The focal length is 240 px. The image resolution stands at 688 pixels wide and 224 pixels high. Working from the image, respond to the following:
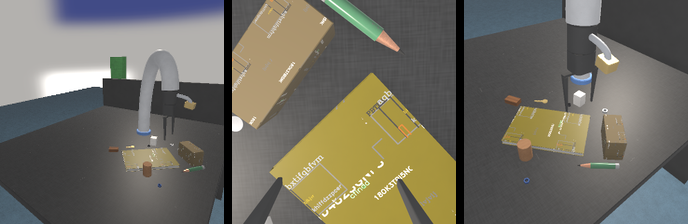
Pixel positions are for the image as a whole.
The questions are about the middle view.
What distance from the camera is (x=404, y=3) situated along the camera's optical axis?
248 millimetres

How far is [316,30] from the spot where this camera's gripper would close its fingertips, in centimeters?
11.6

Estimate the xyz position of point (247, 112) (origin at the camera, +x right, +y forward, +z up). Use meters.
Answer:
(-0.082, 0.197, -0.001)

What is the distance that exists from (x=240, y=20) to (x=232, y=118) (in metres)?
0.107

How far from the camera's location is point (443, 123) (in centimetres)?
27.2

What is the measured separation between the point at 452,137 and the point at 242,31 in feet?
0.862

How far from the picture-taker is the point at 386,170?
0.268m

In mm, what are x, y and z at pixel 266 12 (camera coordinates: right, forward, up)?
(-60, 183, 78)

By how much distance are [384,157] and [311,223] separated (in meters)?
0.127

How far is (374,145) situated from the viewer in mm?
262

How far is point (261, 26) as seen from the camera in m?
0.185

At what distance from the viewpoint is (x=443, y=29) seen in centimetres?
25.4

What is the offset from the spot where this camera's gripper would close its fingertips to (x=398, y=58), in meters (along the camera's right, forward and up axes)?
(0.062, 0.097, 0.107)

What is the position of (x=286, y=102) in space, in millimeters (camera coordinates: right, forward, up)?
(-65, 265, 11)

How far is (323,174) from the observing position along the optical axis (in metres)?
0.268

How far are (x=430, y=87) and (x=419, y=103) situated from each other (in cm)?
2.2

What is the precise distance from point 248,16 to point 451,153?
10.79 inches

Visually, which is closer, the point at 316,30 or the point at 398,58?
the point at 316,30

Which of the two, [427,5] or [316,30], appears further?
[427,5]

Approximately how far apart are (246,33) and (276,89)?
49mm

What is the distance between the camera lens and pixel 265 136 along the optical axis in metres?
0.272

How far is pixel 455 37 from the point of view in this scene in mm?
255
